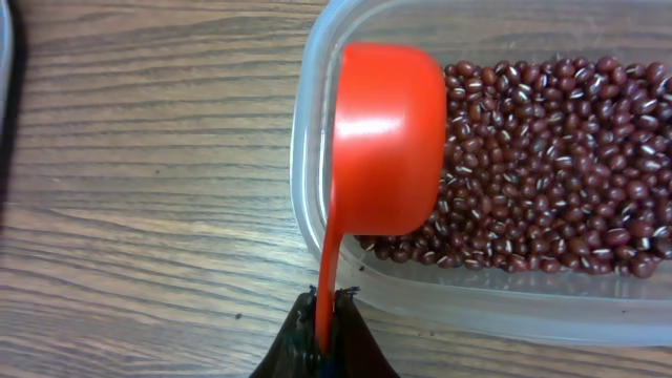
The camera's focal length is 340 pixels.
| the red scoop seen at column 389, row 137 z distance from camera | 8.8 cm |
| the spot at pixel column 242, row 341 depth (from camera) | 17.5 cm |
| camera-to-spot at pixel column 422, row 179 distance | 9.3 cm |
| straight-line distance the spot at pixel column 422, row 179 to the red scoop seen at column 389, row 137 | 1.5 cm |
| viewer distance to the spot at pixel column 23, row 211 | 19.2 cm |
